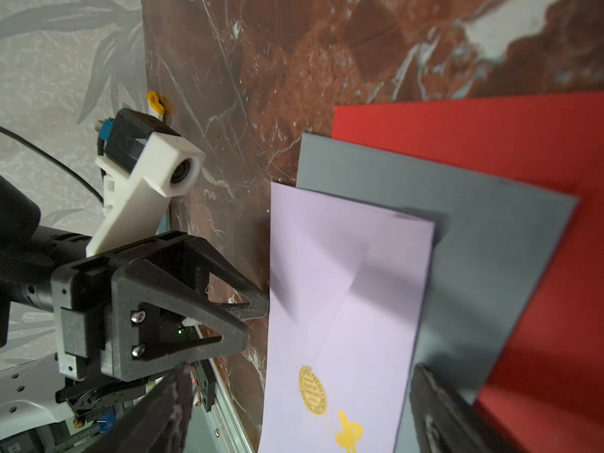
The spot at 488,144 has a depth from the camera of 7.5 cm.
In this photo, of the spot at 551,282 and the spot at 307,188, the more distant one is the spot at 307,188.
Judging by eye, the spot at 470,348 is 8.3 cm from the camera.
The Euclidean distance from the spot at 415,30 to the spot at 307,188 measures 7.7 cm.
When the spot at 415,30 and the spot at 260,207 are compared by distance to the camera, the closer is the spot at 415,30.
The camera sees the spot at 54,405 at a depth of 27.9 cm.
